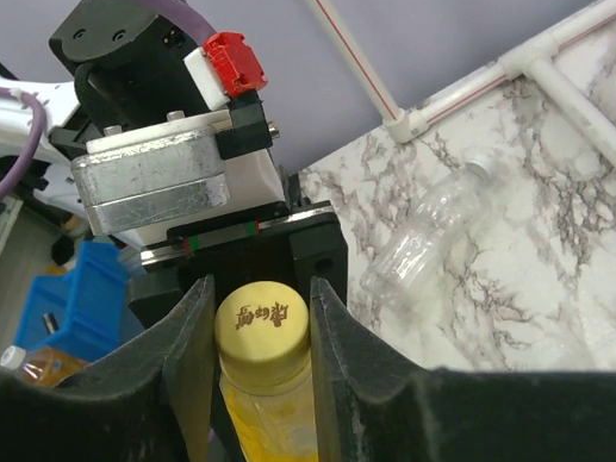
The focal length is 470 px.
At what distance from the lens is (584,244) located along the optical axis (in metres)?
0.47

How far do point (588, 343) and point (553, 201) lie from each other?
16.2cm

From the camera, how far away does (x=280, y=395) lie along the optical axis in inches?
5.44

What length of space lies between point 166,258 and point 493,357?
38.0 cm

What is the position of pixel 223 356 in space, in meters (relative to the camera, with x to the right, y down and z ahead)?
(-0.022, 0.033, 0.121)

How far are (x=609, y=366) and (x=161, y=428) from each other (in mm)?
441

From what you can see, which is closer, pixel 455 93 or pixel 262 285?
pixel 262 285

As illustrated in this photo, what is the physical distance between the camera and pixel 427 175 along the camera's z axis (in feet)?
2.09

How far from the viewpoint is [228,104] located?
0.14m

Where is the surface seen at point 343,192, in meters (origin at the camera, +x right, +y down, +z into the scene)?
(0.054, -0.059, 0.714)

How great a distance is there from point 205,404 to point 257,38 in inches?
25.26

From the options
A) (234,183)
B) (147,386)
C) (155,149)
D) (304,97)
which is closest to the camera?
(147,386)

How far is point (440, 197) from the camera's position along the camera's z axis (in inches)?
22.03

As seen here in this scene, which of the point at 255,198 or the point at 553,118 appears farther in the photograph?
the point at 553,118

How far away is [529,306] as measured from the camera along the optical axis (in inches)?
18.30

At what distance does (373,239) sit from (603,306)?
0.27 m

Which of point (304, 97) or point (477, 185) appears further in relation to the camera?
point (304, 97)

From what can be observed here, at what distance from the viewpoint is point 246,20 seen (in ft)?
2.10

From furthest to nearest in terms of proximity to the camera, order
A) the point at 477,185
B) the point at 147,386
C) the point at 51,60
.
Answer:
the point at 51,60
the point at 477,185
the point at 147,386

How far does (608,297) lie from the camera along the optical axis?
431 millimetres

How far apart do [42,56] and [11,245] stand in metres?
2.25

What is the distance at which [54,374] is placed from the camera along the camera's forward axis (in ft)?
2.09

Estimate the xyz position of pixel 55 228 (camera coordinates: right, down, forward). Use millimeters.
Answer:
(-1581, -18, 2838)
